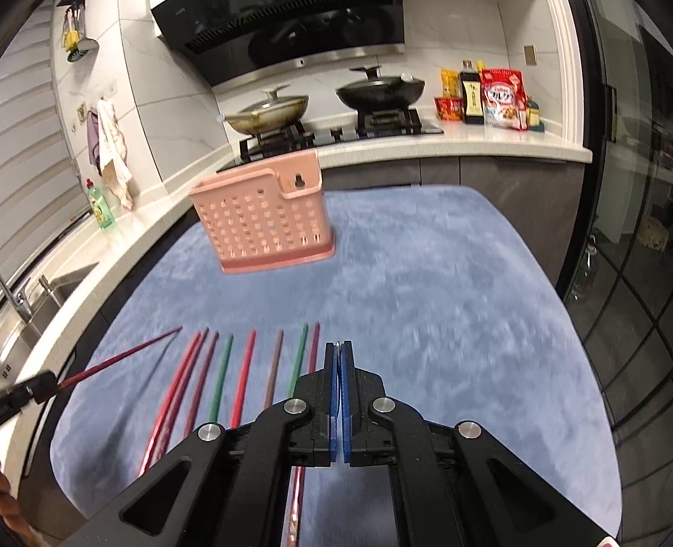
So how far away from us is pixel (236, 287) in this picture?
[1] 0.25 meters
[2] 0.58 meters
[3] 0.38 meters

3

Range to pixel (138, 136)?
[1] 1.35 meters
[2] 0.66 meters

2

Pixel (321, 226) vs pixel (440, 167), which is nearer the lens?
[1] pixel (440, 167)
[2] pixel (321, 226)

2

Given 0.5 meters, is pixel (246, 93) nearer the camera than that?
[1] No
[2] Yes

1

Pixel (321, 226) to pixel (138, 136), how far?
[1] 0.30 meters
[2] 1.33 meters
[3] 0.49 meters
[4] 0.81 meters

4

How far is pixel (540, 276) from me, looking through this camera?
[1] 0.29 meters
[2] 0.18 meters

1

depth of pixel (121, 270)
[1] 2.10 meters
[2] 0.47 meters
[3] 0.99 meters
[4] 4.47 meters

2

